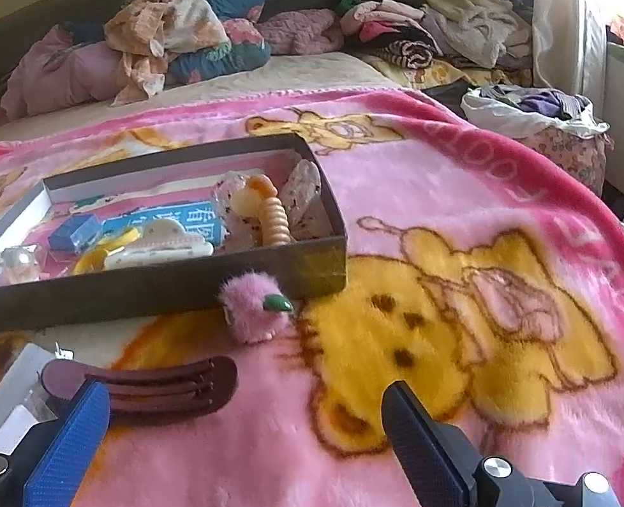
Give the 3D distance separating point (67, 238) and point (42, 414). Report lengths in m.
0.163 m
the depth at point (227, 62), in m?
1.115 m
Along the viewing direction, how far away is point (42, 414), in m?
0.153 m
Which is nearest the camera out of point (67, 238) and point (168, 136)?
point (67, 238)
